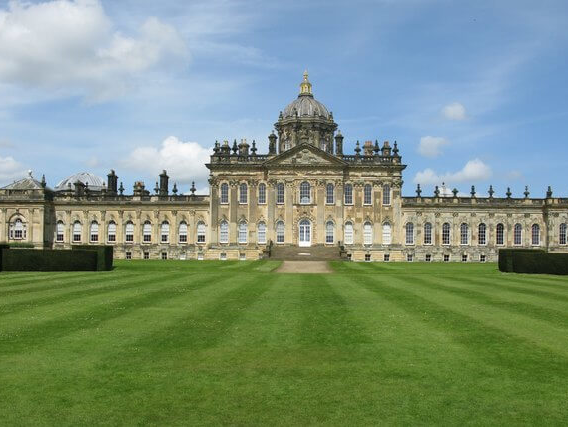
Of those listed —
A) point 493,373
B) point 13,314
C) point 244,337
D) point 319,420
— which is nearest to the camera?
point 319,420

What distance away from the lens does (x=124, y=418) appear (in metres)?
8.34

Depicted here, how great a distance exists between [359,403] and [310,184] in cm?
5375

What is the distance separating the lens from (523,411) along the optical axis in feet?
28.3

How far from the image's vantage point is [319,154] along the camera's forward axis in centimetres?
6220

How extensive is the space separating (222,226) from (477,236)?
27.2 meters

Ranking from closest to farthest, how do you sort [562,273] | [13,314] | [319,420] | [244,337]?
[319,420] < [244,337] < [13,314] < [562,273]

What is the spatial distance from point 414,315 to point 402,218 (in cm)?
5045

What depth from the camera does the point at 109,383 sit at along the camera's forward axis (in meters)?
9.79

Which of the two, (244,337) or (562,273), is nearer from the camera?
(244,337)

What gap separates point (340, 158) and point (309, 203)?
18.1ft

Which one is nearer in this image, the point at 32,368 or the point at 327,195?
the point at 32,368

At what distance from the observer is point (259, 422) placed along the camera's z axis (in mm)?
8186

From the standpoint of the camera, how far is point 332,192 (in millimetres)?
62556

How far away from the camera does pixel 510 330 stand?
14032mm

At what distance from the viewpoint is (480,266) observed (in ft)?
153

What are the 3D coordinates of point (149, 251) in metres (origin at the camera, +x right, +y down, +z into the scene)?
(-14.62, 4.12, 67.48)

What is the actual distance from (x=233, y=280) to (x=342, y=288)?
19.9ft

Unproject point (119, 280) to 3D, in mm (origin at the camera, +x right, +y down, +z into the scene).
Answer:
(-7358, 2988, 27804)

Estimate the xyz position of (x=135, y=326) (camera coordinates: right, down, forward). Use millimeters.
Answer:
(-3435, 2606, 14367)

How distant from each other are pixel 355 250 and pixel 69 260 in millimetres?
32414

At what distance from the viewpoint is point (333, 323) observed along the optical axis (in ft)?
49.0

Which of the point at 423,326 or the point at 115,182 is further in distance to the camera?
the point at 115,182
